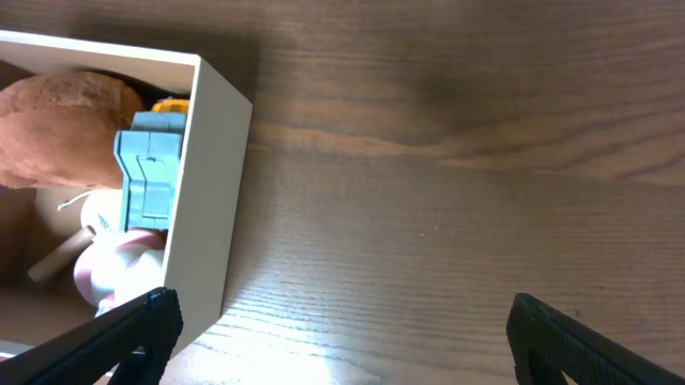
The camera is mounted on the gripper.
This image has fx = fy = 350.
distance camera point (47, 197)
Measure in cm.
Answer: Its depth is about 30.2 cm.
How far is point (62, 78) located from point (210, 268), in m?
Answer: approx 0.158 m
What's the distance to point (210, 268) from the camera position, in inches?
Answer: Approximately 10.0 in.
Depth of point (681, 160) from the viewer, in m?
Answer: That's 0.275 m.
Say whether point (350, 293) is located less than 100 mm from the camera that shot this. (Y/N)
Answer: N
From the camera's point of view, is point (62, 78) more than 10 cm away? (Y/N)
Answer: Y
